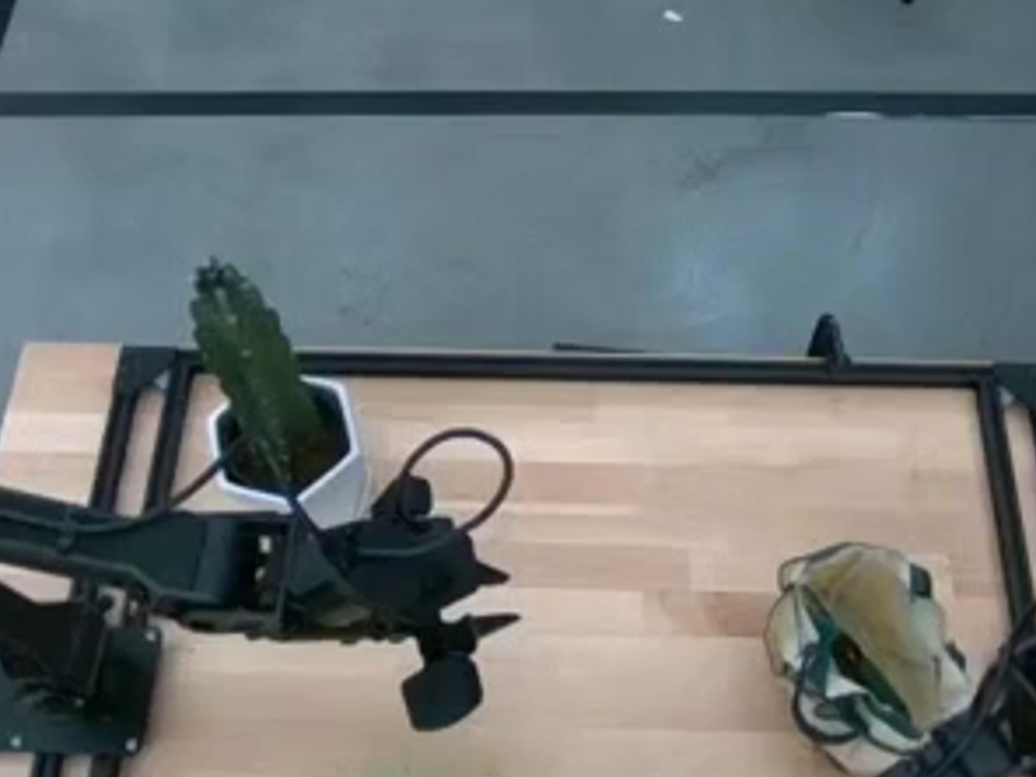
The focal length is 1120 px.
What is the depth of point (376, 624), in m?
0.803
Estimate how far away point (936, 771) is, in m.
0.687
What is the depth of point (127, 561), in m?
0.715
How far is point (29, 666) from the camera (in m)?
0.894
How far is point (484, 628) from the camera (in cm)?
86.1
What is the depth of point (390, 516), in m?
0.864
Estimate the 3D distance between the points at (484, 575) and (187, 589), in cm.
25.1
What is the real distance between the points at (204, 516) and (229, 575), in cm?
4.4
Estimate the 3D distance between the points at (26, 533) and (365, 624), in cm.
22.9
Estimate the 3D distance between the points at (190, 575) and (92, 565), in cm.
6.0
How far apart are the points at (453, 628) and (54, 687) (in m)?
0.351
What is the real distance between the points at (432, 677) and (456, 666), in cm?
2.1
